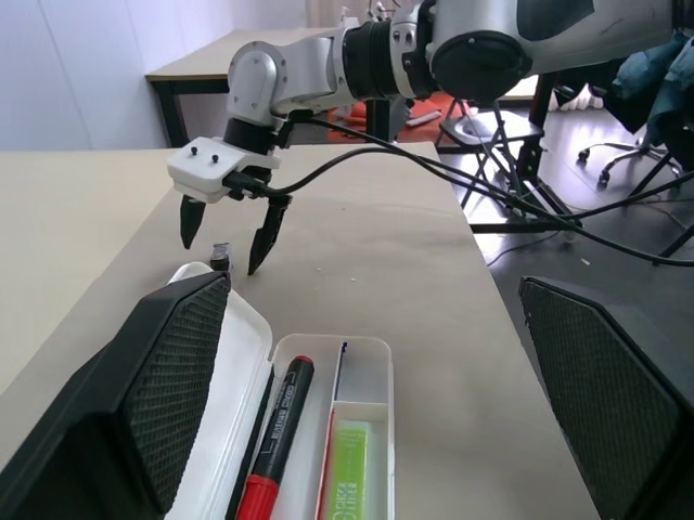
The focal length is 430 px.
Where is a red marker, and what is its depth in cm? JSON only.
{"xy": [261, 493], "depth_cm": 22.5}
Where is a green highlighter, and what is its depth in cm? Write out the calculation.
Pixel: (350, 497)
Edge pixels: (332, 470), (369, 470)
Apparent size = 369 - 332 = 37 px
Physical size ≈ 2.1 cm
Depth = focal length × physical size / apparent size = 430 × 2.1 / 37 = 24.4 cm
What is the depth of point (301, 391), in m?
0.281
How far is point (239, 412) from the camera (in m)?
0.266
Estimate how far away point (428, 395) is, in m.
0.287
